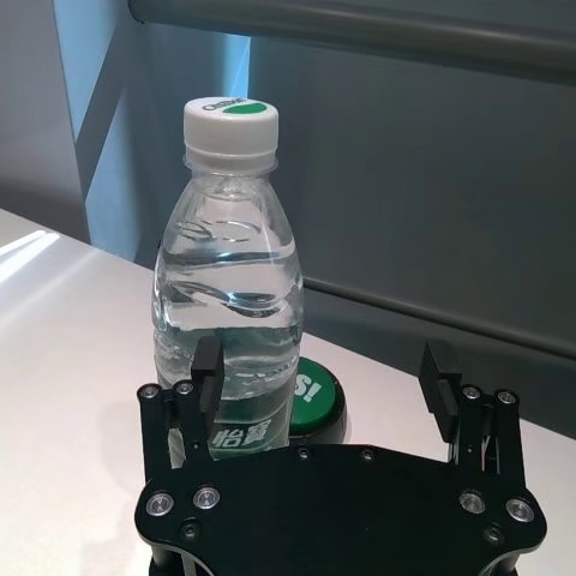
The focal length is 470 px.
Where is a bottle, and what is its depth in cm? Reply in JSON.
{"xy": [227, 270], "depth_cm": 15.1}
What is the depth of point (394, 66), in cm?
70.5
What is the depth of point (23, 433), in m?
0.30
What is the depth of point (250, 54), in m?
0.79
